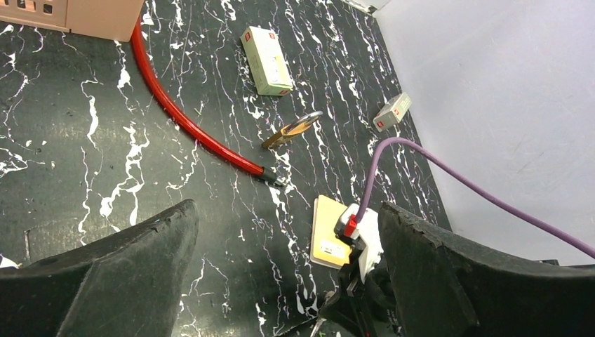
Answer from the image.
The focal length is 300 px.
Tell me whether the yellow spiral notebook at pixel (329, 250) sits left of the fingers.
no
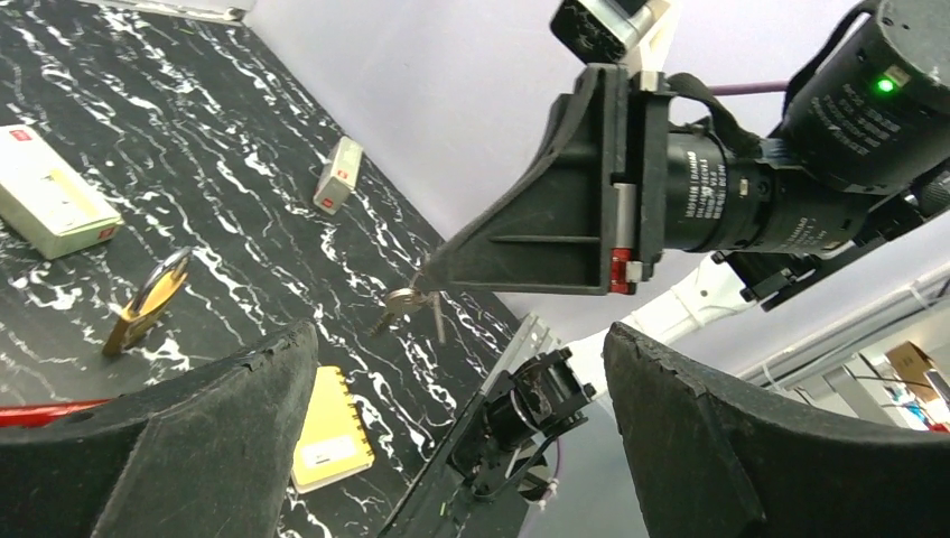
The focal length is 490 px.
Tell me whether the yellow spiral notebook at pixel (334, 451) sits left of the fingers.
yes
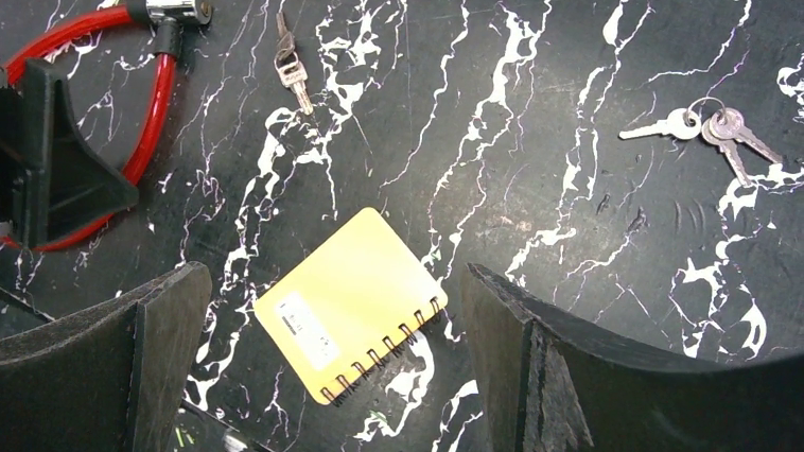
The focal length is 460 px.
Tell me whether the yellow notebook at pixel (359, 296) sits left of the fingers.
no
